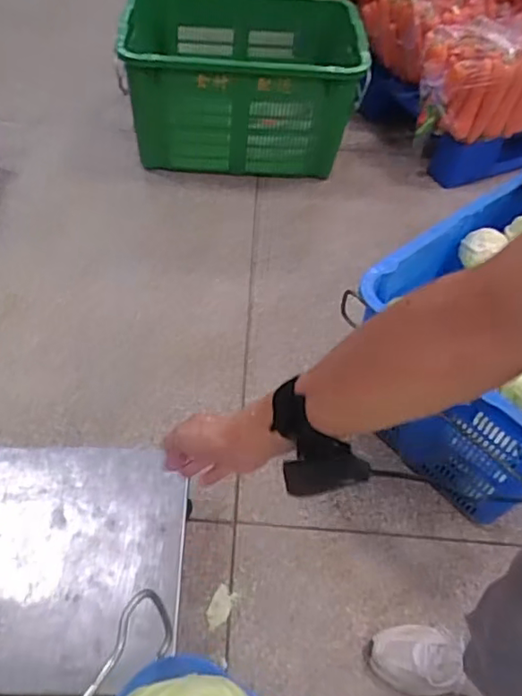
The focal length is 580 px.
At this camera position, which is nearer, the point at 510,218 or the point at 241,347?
the point at 510,218

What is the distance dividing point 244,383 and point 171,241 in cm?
47.1

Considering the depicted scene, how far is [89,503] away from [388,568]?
0.549 m

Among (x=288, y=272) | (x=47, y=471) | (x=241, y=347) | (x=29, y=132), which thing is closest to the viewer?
(x=47, y=471)

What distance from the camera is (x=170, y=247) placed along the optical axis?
60.20 inches

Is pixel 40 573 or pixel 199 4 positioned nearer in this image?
pixel 40 573

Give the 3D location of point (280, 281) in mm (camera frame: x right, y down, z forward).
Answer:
(49, -168, 1485)

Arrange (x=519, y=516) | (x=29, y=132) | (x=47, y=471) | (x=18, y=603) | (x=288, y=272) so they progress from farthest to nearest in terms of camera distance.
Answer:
1. (x=29, y=132)
2. (x=288, y=272)
3. (x=519, y=516)
4. (x=47, y=471)
5. (x=18, y=603)

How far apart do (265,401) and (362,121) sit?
1.512 metres

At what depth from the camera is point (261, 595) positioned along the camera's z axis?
1.016 metres

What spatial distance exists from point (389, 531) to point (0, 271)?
44.56 inches

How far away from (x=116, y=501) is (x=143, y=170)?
1.084 m

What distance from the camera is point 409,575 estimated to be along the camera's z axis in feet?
3.476

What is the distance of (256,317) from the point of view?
1.417 m

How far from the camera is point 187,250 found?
1.537 metres

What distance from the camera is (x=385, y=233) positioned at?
1680mm

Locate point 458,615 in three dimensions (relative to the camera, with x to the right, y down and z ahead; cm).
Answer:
(34.9, 47.3, 102.6)

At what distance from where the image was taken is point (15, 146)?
1715mm

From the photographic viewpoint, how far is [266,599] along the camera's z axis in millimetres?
1013

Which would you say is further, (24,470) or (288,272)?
(288,272)

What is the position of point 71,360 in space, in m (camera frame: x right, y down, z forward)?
(-0.429, 0.028, 1.300)

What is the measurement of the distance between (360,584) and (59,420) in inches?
26.96

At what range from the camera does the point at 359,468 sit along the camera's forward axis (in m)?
0.482
